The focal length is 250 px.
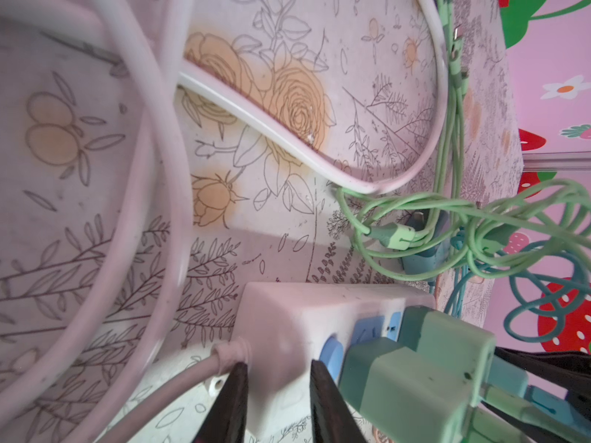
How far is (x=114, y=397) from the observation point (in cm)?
7.2

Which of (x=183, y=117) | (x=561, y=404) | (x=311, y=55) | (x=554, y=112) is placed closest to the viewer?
(x=183, y=117)

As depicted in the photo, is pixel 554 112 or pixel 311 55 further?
pixel 554 112

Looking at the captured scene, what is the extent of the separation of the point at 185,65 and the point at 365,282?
155mm

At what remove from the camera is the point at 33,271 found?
0.059m

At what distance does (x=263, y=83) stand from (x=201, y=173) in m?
0.042

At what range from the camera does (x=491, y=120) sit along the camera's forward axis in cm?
33.7

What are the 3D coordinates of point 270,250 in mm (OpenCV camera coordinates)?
(-12, 12, 112)

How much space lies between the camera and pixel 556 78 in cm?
40.9

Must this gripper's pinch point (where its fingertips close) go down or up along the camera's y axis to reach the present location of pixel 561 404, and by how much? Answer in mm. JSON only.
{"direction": "down", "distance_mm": 55}

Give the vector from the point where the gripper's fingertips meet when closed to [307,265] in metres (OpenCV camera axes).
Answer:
(0.011, -0.031, 0.037)

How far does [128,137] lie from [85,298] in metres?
0.045

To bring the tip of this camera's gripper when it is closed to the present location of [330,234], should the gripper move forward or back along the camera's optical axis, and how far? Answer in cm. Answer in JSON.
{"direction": "forward", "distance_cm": 4.7}

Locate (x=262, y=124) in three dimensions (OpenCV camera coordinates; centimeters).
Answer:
(-1.3, -3.5, 9.6)

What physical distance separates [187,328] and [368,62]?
0.153 m

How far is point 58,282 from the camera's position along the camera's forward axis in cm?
6.2

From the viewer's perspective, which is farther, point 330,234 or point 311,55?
point 330,234

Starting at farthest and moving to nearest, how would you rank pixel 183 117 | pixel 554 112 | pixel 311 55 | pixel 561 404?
pixel 554 112
pixel 561 404
pixel 311 55
pixel 183 117

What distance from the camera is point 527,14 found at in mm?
325

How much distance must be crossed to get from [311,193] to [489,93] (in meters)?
0.315

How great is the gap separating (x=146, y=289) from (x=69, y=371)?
0.028 m

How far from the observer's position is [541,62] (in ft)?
1.268

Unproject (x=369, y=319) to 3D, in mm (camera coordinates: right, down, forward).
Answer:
(36, 46, 125)

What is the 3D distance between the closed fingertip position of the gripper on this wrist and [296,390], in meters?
0.008

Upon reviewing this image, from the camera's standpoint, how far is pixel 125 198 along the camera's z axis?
0.223 ft

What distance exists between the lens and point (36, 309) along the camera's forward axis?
0.060 m
